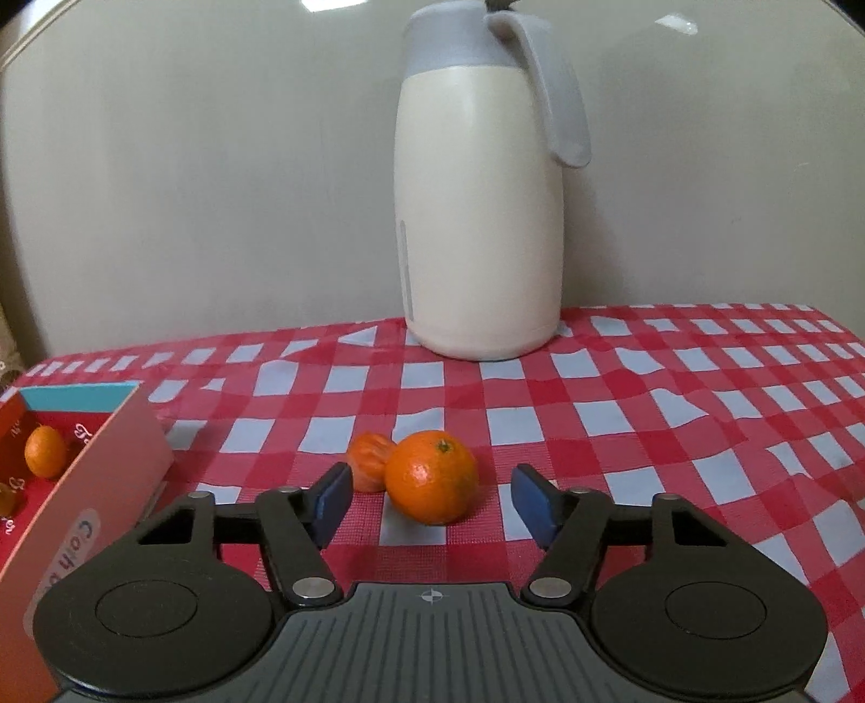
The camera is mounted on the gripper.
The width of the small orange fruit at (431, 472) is 3.9 cm.
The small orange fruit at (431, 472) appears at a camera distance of 16.0 cm.
